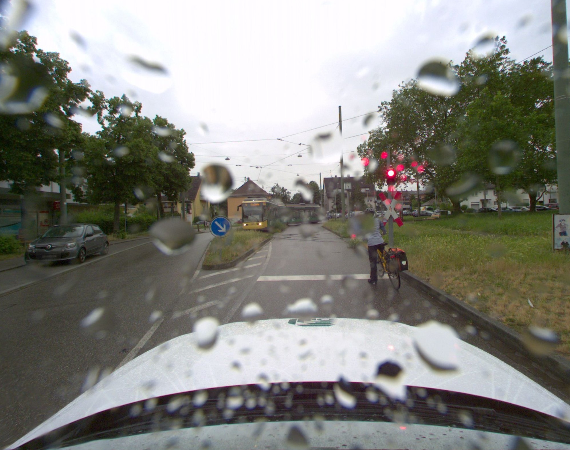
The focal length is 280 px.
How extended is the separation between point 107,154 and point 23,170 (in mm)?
6967

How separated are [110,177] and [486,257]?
974 inches

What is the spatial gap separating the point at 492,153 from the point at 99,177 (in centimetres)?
2896

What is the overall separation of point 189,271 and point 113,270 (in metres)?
2.83

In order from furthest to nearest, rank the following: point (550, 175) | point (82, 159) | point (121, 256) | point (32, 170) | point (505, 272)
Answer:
point (550, 175), point (82, 159), point (32, 170), point (121, 256), point (505, 272)

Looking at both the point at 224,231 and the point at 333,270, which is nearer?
the point at 333,270

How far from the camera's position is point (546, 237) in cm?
737

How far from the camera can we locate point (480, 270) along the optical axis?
5760 mm

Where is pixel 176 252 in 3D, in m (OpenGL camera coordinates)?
(-3.19, -0.80, -8.68)

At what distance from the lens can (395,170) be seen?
34.7 meters

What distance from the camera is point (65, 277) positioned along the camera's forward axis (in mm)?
9043

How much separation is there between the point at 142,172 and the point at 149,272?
1683 centimetres

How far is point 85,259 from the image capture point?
1234 centimetres

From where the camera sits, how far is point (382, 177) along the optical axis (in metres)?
36.0

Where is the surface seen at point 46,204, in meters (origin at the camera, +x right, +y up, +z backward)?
(-19.11, 1.71, -24.14)

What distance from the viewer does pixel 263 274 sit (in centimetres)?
905

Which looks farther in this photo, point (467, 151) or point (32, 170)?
point (467, 151)

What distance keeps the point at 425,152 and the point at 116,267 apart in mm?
30136

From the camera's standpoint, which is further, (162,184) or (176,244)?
(162,184)

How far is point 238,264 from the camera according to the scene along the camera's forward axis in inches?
357

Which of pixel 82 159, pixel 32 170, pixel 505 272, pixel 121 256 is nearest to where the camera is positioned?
pixel 505 272

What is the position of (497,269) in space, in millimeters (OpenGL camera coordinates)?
(4655, -949, -5732)

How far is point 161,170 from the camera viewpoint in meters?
24.4
